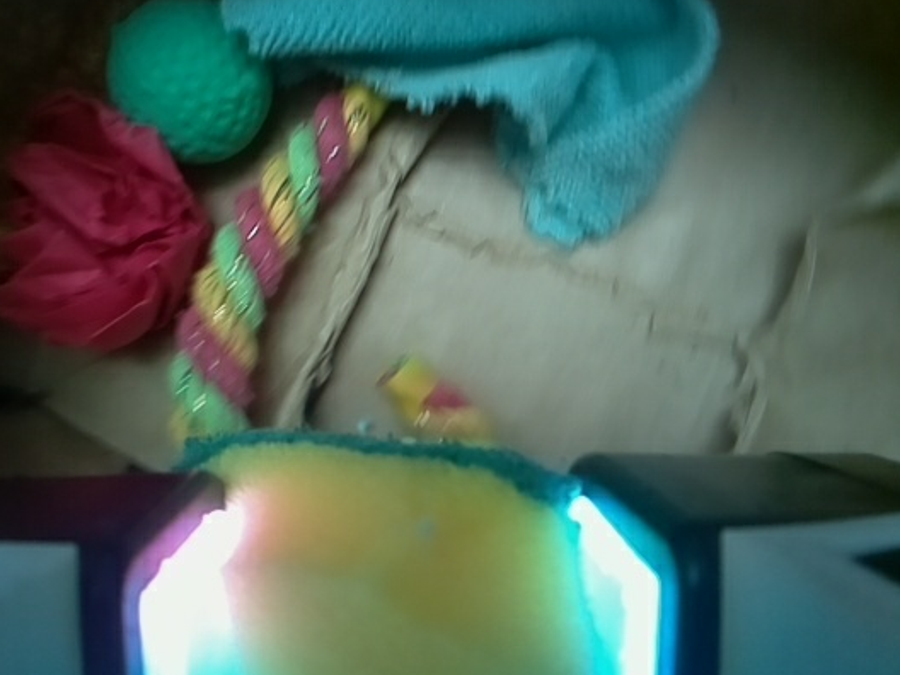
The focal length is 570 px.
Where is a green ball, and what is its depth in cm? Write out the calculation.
Position in the image: (190, 75)
Opposite edges: (134, 10), (239, 150)
Apparent size = √((239 - 134)² + (150 - 10)²) = 175 px
Physical size ≈ 3.9 cm
Distance = focal length × physical size / apparent size = 570 × 3.9 / 175 = 12.7 cm
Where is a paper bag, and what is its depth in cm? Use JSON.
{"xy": [624, 323], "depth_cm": 14.6}
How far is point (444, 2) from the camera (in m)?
0.12
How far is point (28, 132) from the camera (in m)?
0.13
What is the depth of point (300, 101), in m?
0.15
